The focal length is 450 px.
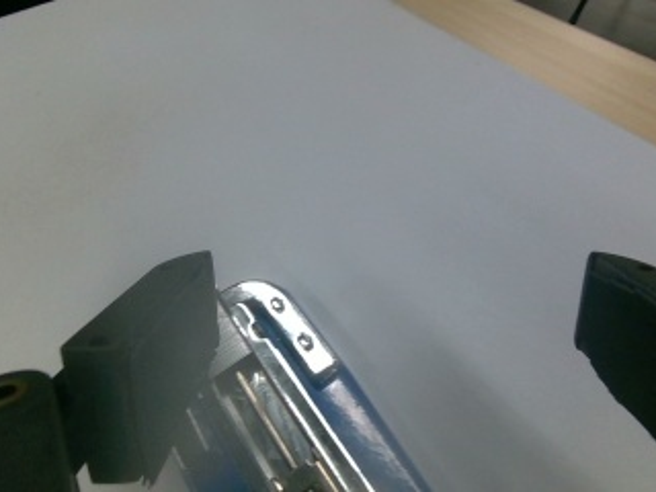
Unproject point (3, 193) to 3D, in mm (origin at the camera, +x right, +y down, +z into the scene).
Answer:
(-160, -26, 229)

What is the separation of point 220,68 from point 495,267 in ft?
0.671

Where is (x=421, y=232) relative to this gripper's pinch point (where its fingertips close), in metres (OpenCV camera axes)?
(0.023, -0.012, 0.073)

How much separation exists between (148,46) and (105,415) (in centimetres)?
29.9

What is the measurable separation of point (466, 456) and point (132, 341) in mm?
110

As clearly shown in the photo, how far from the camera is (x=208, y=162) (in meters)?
0.225

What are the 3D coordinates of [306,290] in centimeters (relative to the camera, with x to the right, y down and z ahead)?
(-0.8, 1.7, 17.5)

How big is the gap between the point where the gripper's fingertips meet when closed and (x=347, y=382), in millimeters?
45

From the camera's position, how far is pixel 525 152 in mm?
205

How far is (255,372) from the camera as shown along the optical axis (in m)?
0.133

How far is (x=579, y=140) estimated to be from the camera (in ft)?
0.673

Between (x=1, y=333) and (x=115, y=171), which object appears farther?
(x=115, y=171)

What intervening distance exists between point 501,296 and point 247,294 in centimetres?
9.2

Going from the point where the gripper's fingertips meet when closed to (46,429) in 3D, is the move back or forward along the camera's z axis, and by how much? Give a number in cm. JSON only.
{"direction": "back", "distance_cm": 5.8}

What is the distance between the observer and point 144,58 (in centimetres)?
29.3

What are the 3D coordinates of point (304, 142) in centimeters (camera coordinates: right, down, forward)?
(-1.1, -5.2, 22.6)

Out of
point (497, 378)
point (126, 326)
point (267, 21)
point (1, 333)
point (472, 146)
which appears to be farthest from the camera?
point (267, 21)

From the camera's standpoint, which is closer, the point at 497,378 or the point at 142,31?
the point at 497,378

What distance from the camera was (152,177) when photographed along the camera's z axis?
223 mm

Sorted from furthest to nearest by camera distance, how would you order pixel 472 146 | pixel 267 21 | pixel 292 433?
1. pixel 267 21
2. pixel 472 146
3. pixel 292 433

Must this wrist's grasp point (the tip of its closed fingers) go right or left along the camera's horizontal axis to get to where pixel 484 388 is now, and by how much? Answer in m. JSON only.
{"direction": "right", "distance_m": 0.036}

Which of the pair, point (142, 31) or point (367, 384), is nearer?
point (367, 384)

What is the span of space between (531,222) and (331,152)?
9.9 centimetres

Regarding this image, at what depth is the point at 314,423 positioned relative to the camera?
0.126 meters

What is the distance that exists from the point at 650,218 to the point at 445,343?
0.342 feet

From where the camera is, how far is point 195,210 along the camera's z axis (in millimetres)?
207

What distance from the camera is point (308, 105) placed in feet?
0.802
